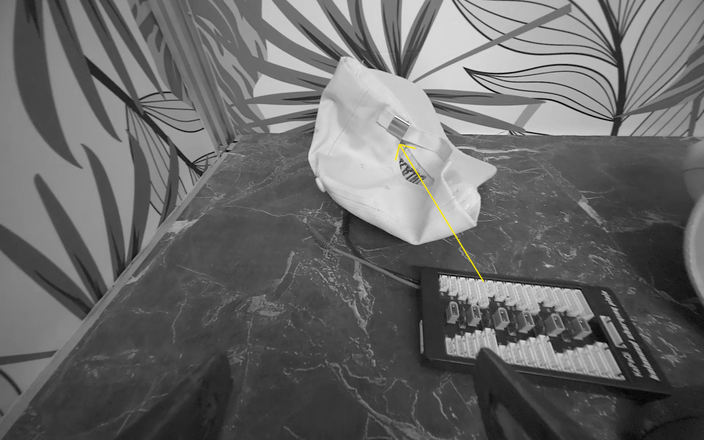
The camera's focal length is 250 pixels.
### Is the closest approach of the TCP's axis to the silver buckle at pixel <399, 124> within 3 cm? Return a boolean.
false

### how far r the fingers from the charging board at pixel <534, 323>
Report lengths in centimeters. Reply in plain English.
My estimate: 15.3 cm.

